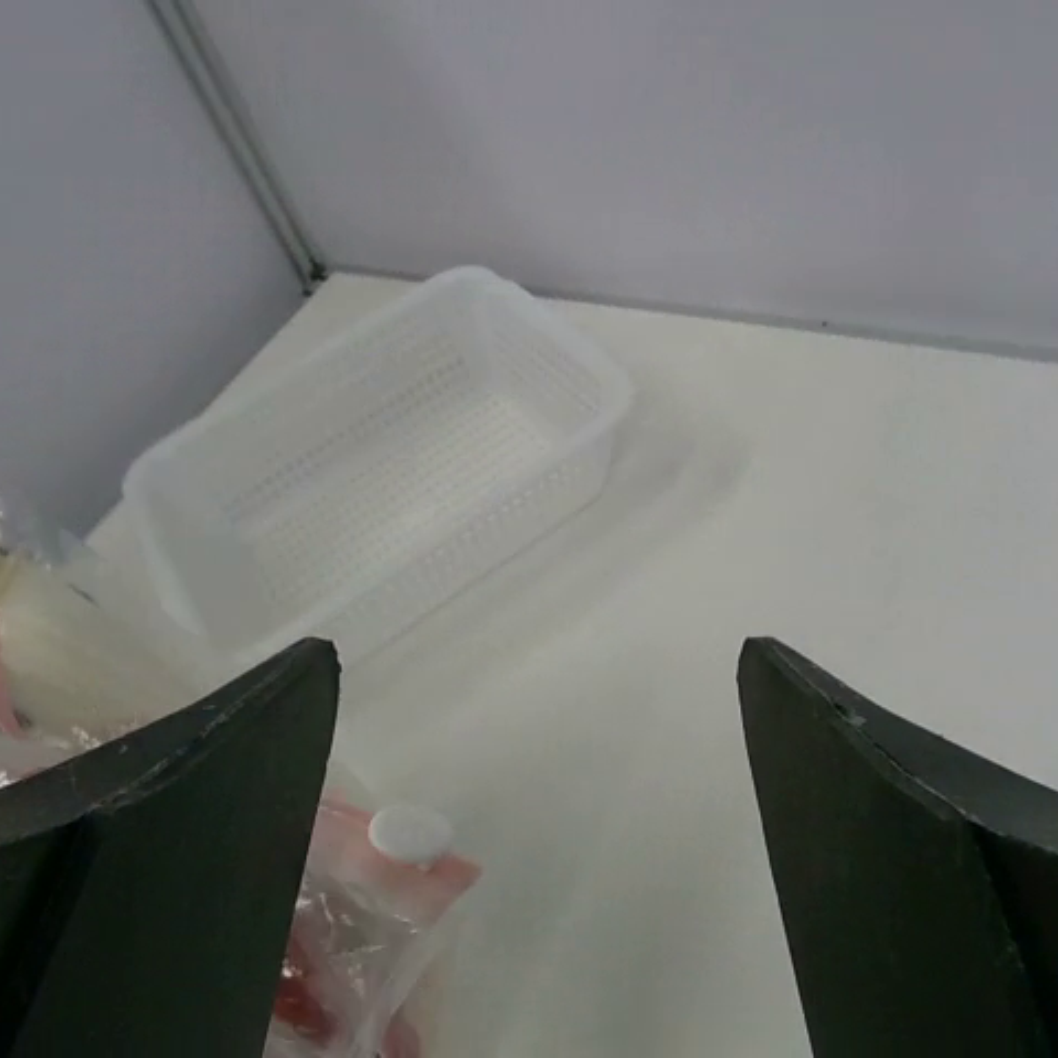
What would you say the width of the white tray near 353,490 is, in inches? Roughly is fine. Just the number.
14
